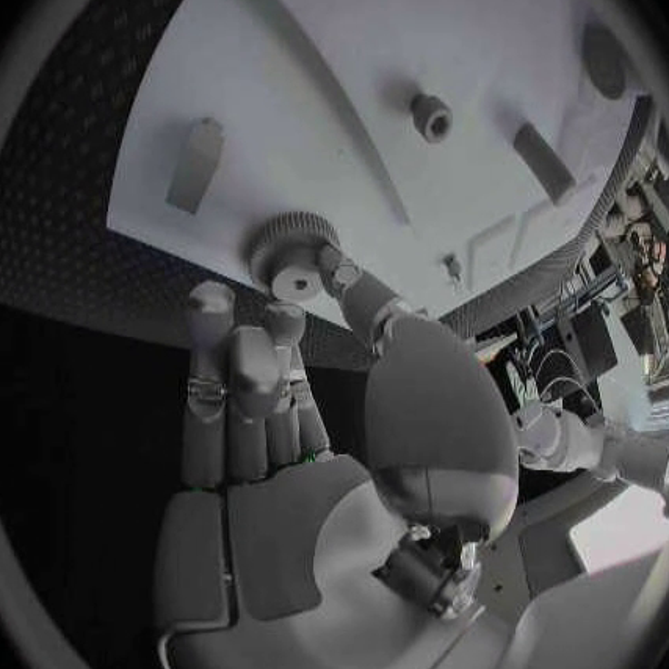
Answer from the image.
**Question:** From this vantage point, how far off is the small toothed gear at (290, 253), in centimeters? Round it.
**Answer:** 11cm.

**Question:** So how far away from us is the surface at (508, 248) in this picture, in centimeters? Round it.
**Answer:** 18cm.

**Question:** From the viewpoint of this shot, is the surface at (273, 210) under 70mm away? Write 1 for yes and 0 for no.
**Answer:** 0

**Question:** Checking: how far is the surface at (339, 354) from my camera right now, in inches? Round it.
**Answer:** 14in.

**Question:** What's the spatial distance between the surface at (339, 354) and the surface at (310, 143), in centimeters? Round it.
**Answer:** 30cm.

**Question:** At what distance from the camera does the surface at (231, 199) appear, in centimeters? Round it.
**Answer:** 9cm.

